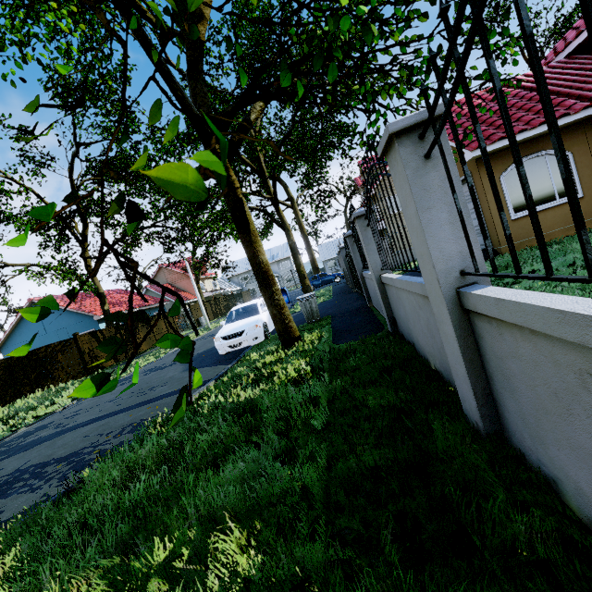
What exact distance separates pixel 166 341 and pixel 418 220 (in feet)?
6.35

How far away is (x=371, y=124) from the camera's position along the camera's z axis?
525cm

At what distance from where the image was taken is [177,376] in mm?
9203

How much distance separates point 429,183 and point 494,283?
16.1ft

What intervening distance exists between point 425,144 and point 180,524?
3.49 metres

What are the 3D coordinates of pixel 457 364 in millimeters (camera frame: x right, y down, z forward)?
(1329, 567, 2438)

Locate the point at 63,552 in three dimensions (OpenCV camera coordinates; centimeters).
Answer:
(-196, 217, 250)

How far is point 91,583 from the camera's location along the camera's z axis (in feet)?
6.84

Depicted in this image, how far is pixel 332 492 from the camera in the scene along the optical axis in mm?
2248

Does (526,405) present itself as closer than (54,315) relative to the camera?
Yes

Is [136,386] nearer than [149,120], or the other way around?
[149,120]

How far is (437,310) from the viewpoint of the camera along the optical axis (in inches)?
98.8

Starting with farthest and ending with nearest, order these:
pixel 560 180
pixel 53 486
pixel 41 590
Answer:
pixel 560 180 → pixel 53 486 → pixel 41 590

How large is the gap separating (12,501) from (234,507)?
13.7ft

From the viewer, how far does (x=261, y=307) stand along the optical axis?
1178cm

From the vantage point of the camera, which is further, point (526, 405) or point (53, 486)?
point (53, 486)

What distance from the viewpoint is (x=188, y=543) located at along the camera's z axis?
2.24 m

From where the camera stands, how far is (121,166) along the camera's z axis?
20.1 m

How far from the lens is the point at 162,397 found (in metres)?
7.29

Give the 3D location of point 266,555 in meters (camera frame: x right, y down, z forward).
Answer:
(-0.18, 1.57, 1.79)

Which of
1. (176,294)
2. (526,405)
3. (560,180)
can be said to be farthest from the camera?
(560,180)

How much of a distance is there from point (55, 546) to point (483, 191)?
11517mm

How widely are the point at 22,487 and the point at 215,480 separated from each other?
416cm
